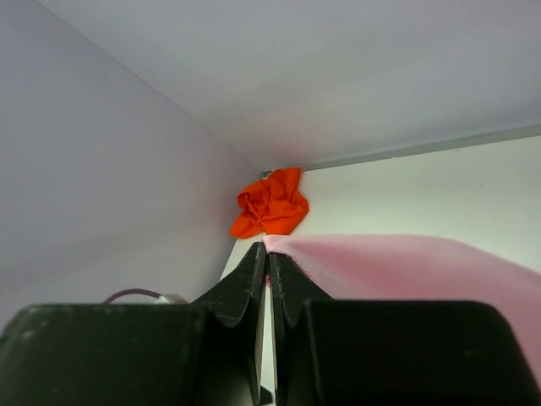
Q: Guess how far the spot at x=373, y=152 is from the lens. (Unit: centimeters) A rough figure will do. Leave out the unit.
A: 81
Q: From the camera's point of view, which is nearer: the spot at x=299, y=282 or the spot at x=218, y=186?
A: spot at x=299, y=282
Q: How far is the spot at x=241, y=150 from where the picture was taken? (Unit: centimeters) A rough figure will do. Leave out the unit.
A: 106
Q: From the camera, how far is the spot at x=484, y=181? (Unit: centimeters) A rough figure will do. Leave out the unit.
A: 57
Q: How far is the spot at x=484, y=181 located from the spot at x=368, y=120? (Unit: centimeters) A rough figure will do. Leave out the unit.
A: 26
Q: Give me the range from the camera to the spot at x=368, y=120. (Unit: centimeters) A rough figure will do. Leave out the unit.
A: 72
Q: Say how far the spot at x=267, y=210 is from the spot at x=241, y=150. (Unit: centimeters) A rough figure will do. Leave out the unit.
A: 25
